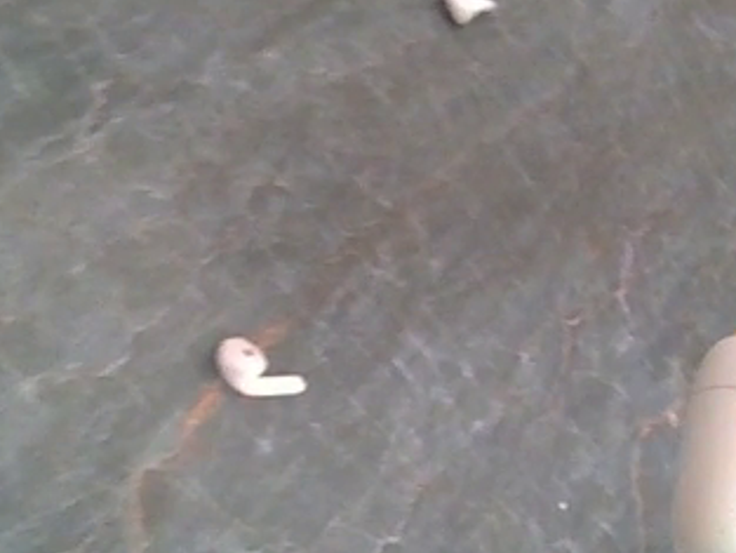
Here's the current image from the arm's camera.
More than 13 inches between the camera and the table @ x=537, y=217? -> Yes
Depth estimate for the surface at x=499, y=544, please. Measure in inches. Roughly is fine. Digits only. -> 14
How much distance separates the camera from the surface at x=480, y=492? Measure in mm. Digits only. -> 358
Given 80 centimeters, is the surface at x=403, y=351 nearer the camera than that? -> Yes
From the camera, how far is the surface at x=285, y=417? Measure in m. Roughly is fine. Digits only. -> 0.31
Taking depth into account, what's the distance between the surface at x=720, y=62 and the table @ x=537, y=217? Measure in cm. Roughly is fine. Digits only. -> 23
